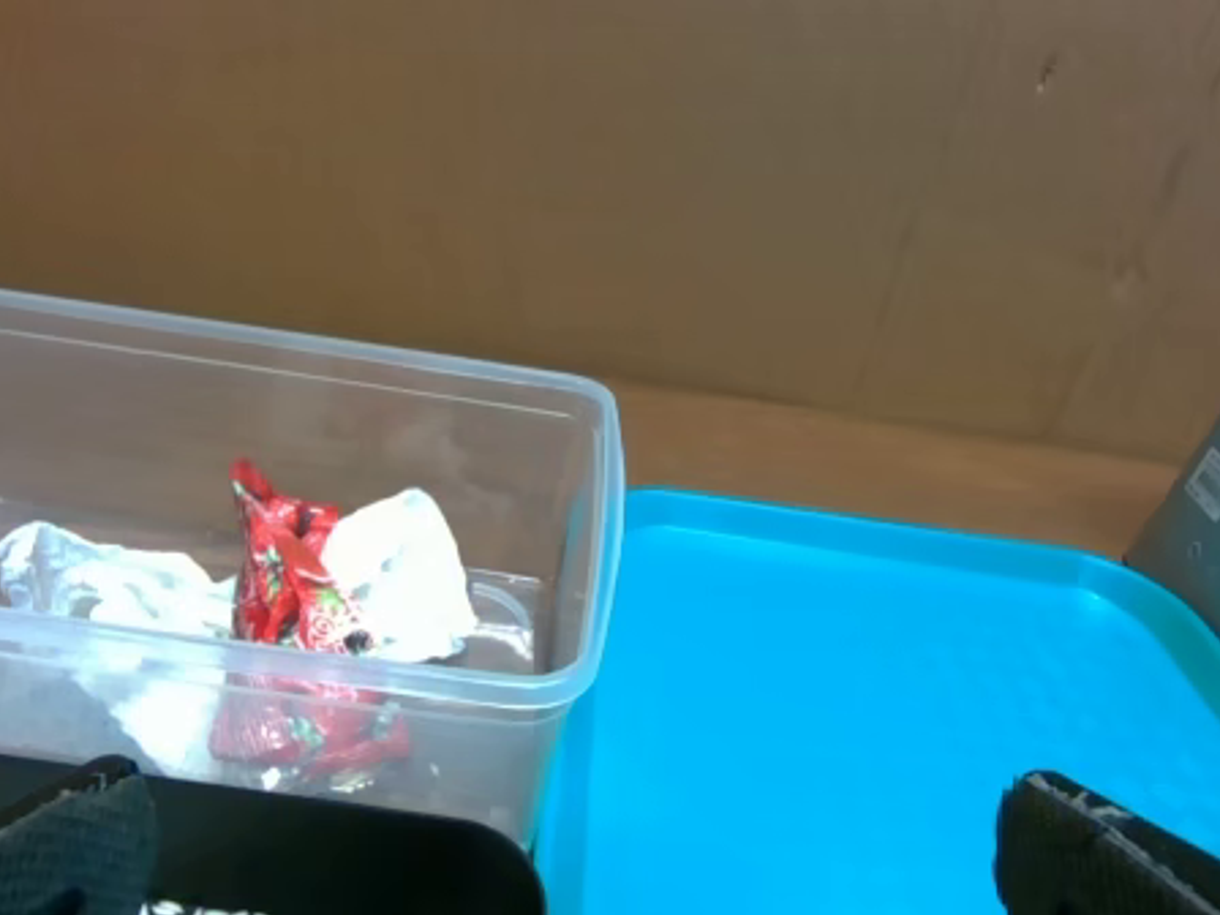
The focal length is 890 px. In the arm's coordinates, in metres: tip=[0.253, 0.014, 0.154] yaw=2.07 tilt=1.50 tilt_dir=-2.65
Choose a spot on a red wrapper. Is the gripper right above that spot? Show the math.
Red wrapper: at (325, 731)
Going straight down, the gripper lands: below the picture
Gap right in the picture ≈ -0.049 m
Gap up in the picture ≈ 0.093 m
Picture right, in the arm's axes = (cos(yaw), sin(yaw)) = (cos(2.07), sin(2.07)) = (-0.479, 0.878)
Picture up, in the arm's axes = (-sin(yaw), cos(yaw)) = (-0.878, -0.479)
Move = gap right × picture right + gap up × picture up = -0.049 × (-0.479, 0.878) + 0.093 × (-0.878, -0.479) = (-0.058, -0.088) m
Goal = tip + move = (0.253, 0.014) + (-0.058, -0.088) = (0.195, -0.074) m
Distance to move = √((-0.058)² + (-0.088)²) = 0.105 m
Lined up (within 0.02 m)? 0.105 ≥ 0.02, so no
